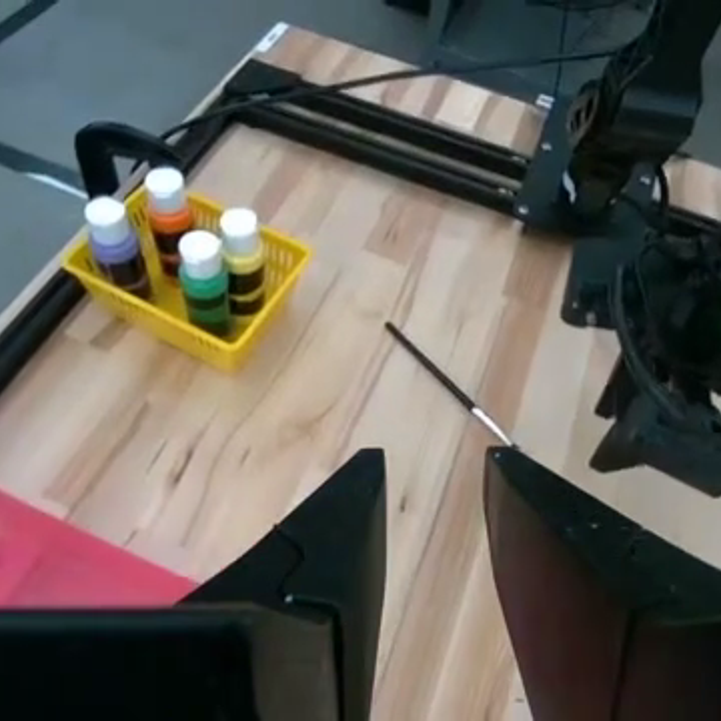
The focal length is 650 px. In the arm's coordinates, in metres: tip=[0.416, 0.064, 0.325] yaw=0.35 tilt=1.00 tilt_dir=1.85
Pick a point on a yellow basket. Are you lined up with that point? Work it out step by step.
Yellow basket: at (155, 313)
Going straight down, the gripper lands: below the picture
Error right in the picture: about -0.148 m
Error up in the picture: about 0.259 m
Picture right, in the arm's axes = (cos(yaw), sin(yaw)) = (cos(0.35), sin(0.35)) = (0.939, 0.343)
Picture up, in the arm's axes = (-sin(yaw), cos(yaw)) = (-0.343, 0.939)
Move = error right * picture right + error up * picture up = -0.148 * (0.939, 0.343) + 0.259 * (-0.343, 0.939) = (-0.228, 0.192) m
New position = tip + move = (0.416, 0.064) + (-0.228, 0.192) = (0.188, 0.256) m
Length of the move = sqrt((-0.228)^2 + 0.192^2) = 0.298 m
Lined up (within 0.02 m)? 0.298 >= 0.02, so no
